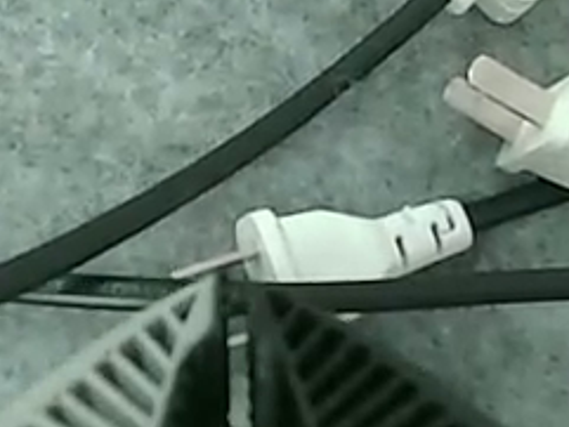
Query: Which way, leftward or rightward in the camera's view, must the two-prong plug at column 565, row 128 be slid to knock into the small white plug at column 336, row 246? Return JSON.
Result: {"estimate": "leftward"}
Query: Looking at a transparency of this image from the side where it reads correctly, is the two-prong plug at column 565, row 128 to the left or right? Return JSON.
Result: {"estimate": "right"}
